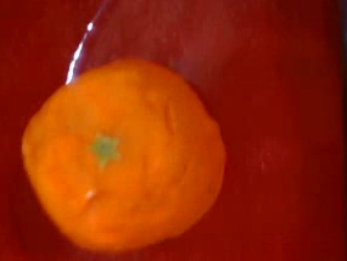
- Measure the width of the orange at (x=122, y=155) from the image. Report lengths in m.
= 0.063
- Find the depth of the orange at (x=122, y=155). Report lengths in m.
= 0.223
